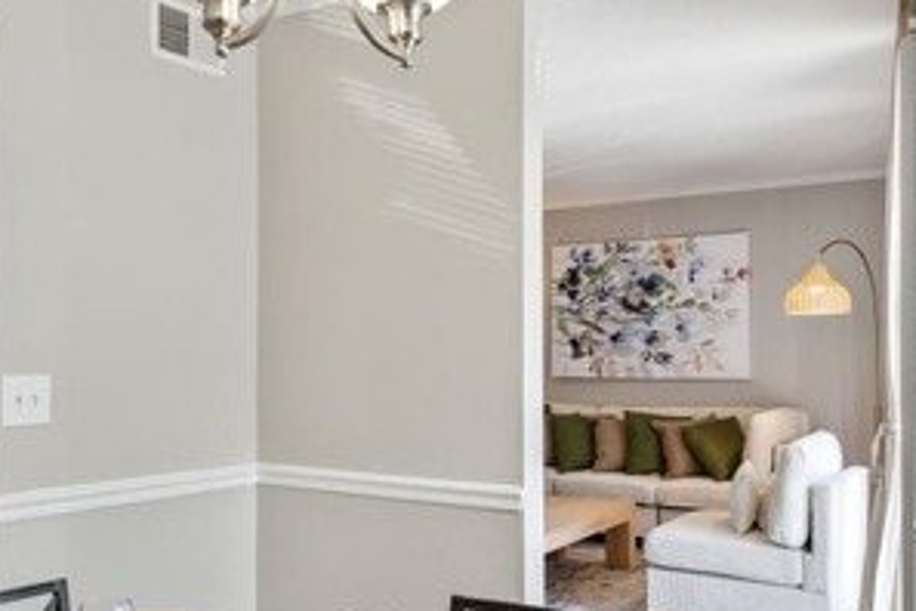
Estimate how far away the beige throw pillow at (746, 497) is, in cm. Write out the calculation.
Endpoints: (751, 463), (738, 534)
True size ≈ 32.7 cm
Size in pixels = √((751 - 738)² + (534 - 463)²) = 72 px
Focal length ≈ 920 px
Depth = focal length × true size / size in pixels = 920 × 32.7 / 72 = 417.8 cm
